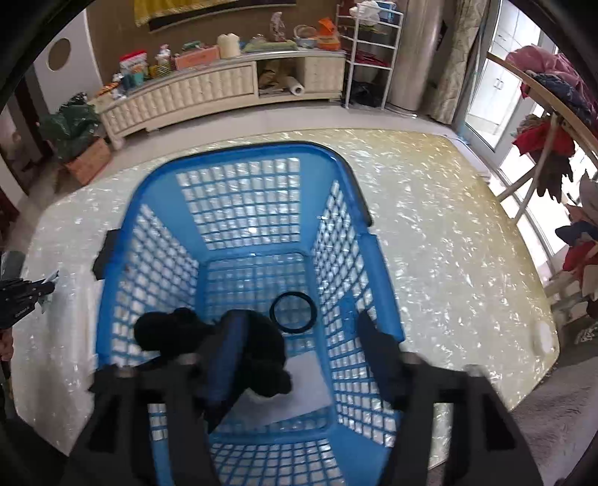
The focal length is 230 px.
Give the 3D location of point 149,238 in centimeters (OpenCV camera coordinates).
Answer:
(-12.6, -1.3, 16.2)

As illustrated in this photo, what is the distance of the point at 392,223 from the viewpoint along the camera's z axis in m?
0.299

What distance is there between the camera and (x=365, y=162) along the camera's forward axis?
365 mm

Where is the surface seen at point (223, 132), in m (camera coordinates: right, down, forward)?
(-0.444, -0.702, 1.143)

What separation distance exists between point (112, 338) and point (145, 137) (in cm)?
171.2

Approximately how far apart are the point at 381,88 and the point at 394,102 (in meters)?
0.149

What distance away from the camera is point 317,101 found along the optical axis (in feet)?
4.504

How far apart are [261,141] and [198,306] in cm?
32.0

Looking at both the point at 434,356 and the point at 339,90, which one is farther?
the point at 339,90

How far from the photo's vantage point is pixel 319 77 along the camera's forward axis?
1176mm

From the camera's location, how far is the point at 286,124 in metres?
1.185

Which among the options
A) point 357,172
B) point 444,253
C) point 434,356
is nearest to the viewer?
point 434,356

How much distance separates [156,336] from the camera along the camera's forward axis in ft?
0.350

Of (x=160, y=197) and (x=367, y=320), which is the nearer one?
(x=367, y=320)

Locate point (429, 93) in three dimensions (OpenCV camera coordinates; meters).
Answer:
(1.021, -1.268, 1.261)

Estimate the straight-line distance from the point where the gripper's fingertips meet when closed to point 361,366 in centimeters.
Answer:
5.8

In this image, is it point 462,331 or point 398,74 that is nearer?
point 462,331

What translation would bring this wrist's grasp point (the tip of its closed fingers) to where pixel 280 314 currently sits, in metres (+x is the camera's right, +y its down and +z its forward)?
(-0.022, 0.028, 0.105)

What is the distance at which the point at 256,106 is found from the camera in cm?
131.3

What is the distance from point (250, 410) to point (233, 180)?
8.16 inches

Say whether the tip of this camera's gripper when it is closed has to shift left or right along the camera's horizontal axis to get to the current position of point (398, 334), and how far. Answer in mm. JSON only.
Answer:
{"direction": "right", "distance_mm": 47}

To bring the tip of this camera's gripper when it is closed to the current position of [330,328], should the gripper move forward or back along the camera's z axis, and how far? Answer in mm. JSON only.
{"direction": "forward", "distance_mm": 74}

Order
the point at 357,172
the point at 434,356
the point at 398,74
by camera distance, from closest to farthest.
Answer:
the point at 434,356, the point at 357,172, the point at 398,74

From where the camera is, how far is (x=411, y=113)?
1.360m

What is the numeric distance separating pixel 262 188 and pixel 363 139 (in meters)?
0.308

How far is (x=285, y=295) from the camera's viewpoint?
9.58 inches

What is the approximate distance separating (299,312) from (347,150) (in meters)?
0.303
